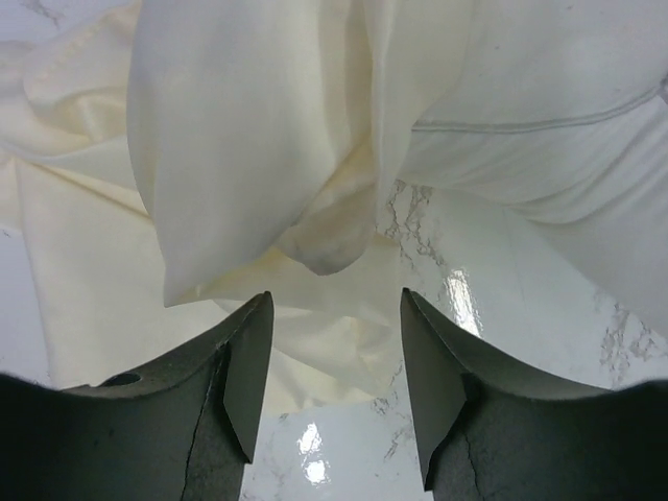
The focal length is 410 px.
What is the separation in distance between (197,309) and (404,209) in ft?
0.628

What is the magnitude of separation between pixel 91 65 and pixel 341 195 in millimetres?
341

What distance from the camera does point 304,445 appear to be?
0.336 m

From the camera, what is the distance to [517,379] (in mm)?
76

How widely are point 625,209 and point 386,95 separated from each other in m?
0.131

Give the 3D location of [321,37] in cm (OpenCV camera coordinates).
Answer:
(-0.5, -6.1, 11.5)

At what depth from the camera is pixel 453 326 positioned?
0.111m

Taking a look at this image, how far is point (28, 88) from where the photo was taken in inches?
13.94

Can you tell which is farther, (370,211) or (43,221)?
(43,221)

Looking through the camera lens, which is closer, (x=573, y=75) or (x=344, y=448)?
(x=573, y=75)

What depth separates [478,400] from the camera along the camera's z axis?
68 millimetres

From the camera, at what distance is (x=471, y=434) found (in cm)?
7.1

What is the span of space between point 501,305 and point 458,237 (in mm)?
65

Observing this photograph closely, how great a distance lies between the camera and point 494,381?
0.242ft

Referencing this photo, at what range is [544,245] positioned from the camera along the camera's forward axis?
0.334 m

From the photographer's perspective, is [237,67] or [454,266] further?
[454,266]

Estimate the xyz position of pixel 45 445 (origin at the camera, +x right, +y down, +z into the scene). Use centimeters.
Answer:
(-2.9, 1.9, 4.0)

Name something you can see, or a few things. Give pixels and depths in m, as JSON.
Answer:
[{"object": "pillow", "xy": [564, 136], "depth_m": 0.151}, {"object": "pillowcase", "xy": [240, 136], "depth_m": 0.133}]
